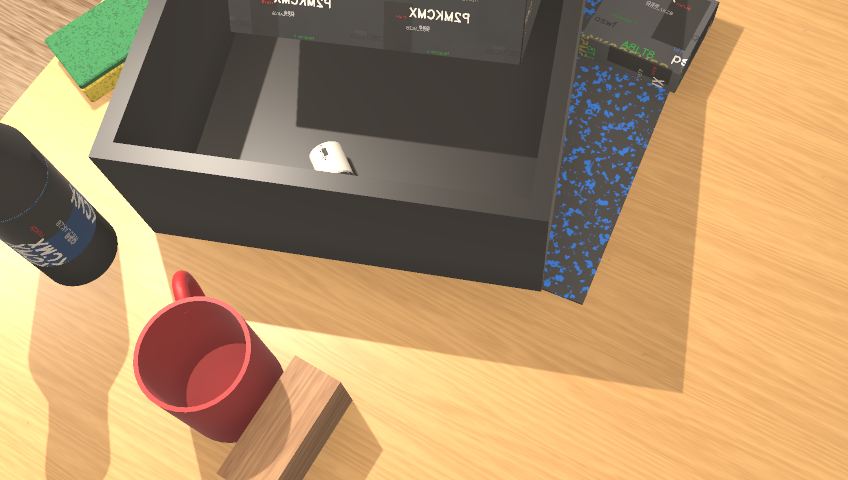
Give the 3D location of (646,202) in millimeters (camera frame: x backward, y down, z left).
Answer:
(-659, -28, -166)

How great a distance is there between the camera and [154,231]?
681 millimetres

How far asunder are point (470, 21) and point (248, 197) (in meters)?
0.190

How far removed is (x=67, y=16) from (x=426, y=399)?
1.536 meters

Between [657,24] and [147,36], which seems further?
[657,24]

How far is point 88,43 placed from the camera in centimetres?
73.0

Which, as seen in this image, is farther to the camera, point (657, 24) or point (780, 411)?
point (657, 24)

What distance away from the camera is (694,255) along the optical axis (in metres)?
0.639

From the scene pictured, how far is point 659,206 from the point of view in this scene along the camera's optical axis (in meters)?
0.657

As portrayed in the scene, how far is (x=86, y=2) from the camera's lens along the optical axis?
1.841 m

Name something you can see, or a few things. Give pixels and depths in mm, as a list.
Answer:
- box (648,37): 684 mm
- sponge (98,44): 728 mm

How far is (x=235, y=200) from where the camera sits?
0.593 m

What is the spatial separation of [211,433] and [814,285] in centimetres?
42.9

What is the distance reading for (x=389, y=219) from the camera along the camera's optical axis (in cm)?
57.2

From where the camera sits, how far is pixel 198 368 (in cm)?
63.2

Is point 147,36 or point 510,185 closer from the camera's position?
point 147,36

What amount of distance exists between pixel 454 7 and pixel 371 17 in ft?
0.194

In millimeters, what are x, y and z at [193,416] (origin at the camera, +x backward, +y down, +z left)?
(-536, 107, 140)
